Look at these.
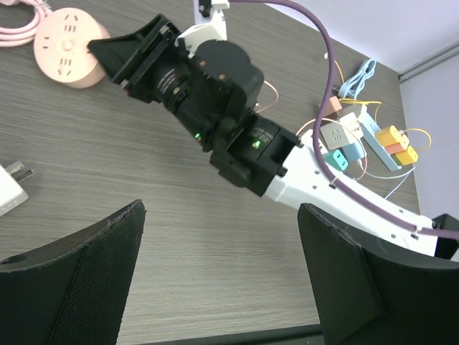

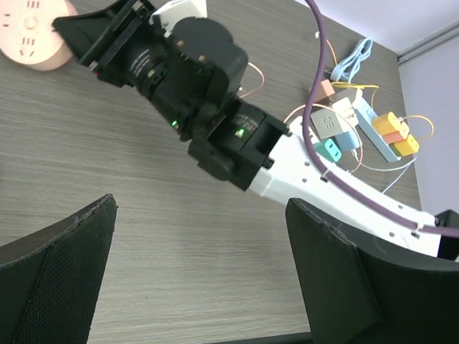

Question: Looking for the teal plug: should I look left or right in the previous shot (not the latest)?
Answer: right

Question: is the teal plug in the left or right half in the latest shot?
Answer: right

